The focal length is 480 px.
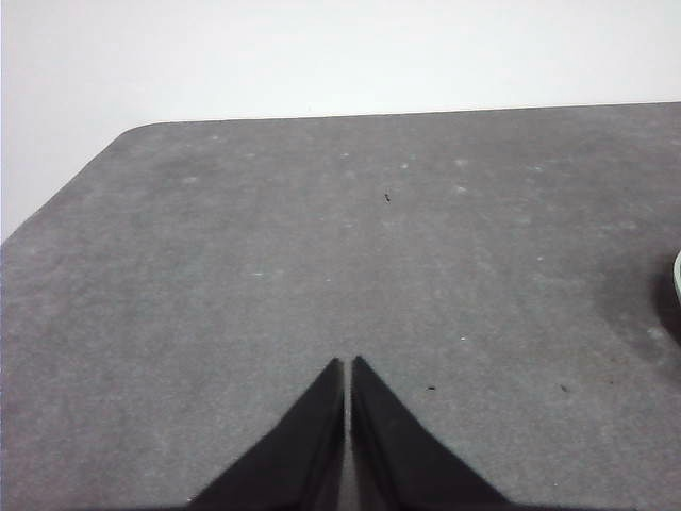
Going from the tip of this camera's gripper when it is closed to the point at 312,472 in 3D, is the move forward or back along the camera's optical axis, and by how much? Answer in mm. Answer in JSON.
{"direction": "back", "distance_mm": 47}

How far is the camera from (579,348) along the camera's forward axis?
0.294 meters

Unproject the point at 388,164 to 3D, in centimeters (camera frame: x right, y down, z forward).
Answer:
(4.6, -10.5, 55.1)

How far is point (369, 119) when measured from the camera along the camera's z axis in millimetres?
694

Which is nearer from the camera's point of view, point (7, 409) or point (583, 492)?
point (583, 492)

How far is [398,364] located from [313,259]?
0.131 metres

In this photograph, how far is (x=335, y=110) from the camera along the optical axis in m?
0.700

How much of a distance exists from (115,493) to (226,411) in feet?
0.202

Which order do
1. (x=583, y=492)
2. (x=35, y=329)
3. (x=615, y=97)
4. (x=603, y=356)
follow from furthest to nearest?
(x=615, y=97), (x=35, y=329), (x=603, y=356), (x=583, y=492)

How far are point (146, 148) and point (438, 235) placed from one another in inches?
16.14

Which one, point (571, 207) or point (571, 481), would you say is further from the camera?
point (571, 207)

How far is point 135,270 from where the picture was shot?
14.96 inches

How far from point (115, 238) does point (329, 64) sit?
0.391 m

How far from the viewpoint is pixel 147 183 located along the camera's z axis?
52.2 centimetres

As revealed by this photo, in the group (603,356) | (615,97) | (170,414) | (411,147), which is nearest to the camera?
(170,414)

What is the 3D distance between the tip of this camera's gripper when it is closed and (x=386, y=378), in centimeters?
16.2

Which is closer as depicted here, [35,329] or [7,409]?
[7,409]

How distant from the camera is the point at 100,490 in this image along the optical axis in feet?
0.739

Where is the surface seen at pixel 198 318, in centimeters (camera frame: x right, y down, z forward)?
(-10.2, 4.3, 32.8)

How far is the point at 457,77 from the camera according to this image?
2.242ft

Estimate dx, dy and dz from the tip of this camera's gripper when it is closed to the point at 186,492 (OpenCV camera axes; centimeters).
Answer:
(-7.5, 7.9, 10.0)

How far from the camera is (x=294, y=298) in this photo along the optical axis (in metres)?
0.344

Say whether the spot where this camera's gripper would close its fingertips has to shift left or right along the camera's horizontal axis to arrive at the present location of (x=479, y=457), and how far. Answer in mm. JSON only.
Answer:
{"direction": "right", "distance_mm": 62}

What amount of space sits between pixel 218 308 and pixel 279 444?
267mm

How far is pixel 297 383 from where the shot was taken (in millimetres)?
276

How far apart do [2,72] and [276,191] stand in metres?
0.457

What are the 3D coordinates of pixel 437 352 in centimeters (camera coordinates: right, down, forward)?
(5.4, 5.9, 29.4)
